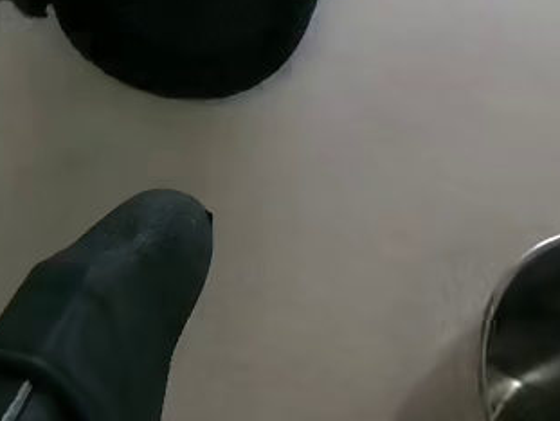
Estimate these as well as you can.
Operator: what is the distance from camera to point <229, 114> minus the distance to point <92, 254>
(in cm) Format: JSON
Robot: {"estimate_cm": 14.9}
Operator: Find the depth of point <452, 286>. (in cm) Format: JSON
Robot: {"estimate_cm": 21.2}
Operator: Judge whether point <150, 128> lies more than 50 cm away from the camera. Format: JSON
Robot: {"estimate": false}
